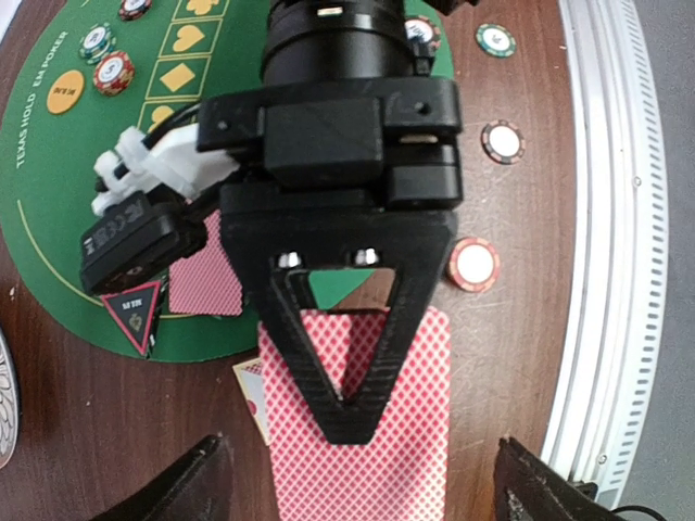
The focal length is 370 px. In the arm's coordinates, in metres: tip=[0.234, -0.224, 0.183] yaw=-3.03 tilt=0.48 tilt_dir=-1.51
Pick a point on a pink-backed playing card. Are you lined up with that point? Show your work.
Pink-backed playing card: at (392, 478)
Where the gripper would land: (359, 438)
Error right in the picture ≈ 0.012 m
Error up in the picture ≈ -0.019 m
Picture right, in the arm's axes = (cos(yaw), sin(yaw)) = (cos(-3.03), sin(-3.03)) = (-0.994, -0.111)
Picture up, in the arm's axes = (-sin(yaw), cos(yaw)) = (0.111, -0.994)
Move = error right · picture right + error up · picture up = 0.012 · (-0.994, -0.111) + (-0.019) · (0.111, -0.994) = (-0.014, 0.018) m
Target = tip + move = (0.234, -0.224) + (-0.014, 0.018) = (0.220, -0.206) m
Length of the move = √((-0.014)² + 0.018²) = 0.023 m
Lined up (within 0.02 m)? 0.023 ≥ 0.02, so no
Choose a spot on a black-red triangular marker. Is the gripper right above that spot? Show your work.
Black-red triangular marker: at (131, 308)
Where the gripper would land: (359, 438)
Error right in the picture ≈ -0.174 m
Error up in the picture ≈ 0.033 m
Picture right, in the arm's axes = (cos(yaw), sin(yaw)) = (cos(-3.03), sin(-3.03)) = (-0.994, -0.111)
Picture up, in the arm's axes = (-sin(yaw), cos(yaw)) = (0.111, -0.994)
Move = error right · picture right + error up · picture up = -0.174 · (-0.994, -0.111) + 0.033 · (0.111, -0.994) = (0.177, -0.013) m
Target = tip + move = (0.234, -0.224) + (0.177, -0.013) = (0.411, -0.237) m
Length of the move = √(0.177² + (-0.013)²) = 0.177 m
Lined up (within 0.02 m)? 0.177 ≥ 0.02, so no
